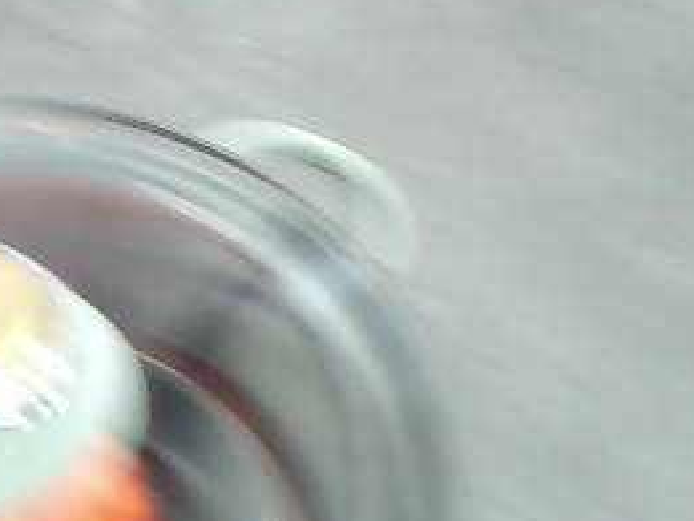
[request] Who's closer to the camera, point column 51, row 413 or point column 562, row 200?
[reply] point column 51, row 413
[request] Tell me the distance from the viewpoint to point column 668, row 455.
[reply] 0.489 m
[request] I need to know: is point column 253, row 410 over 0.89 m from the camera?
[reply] no
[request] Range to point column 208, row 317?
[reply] 0.366 m
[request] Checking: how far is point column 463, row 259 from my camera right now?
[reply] 0.530 m
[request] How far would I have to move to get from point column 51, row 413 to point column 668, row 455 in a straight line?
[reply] 0.295 m
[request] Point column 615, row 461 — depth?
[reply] 0.484 m
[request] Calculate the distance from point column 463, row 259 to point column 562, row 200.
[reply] 0.059 m
